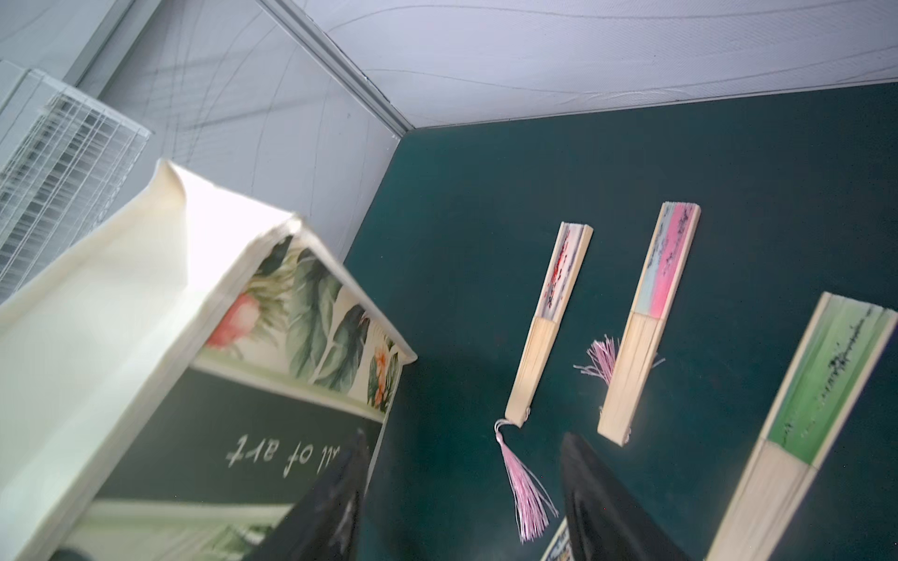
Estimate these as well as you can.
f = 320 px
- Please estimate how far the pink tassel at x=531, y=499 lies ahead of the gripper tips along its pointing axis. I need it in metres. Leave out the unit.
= 0.113
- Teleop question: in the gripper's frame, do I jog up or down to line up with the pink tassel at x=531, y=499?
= down
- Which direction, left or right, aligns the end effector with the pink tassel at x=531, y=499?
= right
